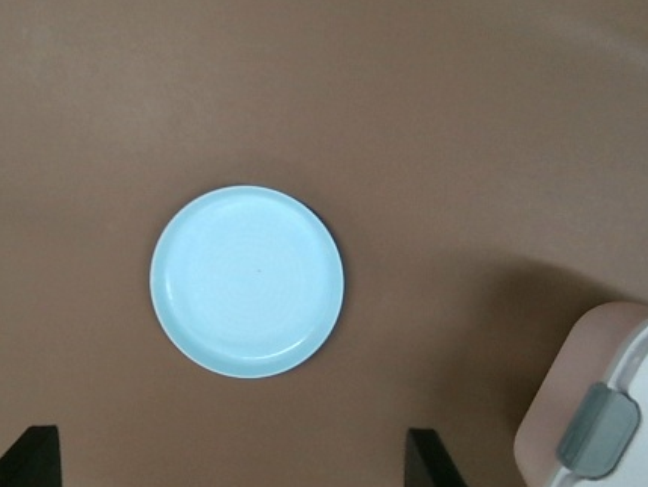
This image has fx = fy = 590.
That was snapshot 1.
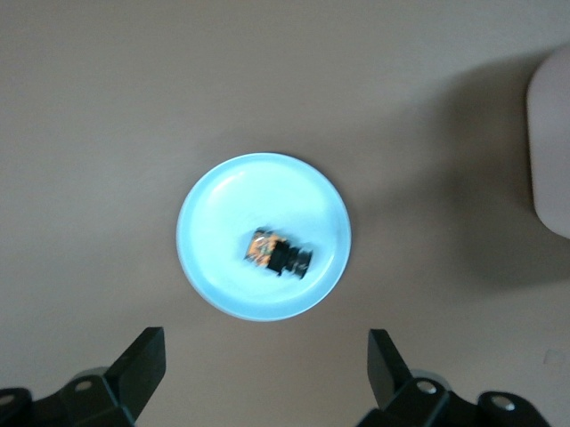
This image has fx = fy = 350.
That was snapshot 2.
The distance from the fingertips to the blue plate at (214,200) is 236 mm.
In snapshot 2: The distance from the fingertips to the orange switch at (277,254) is 197 mm.
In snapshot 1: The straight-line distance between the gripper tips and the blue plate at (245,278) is 407 mm.
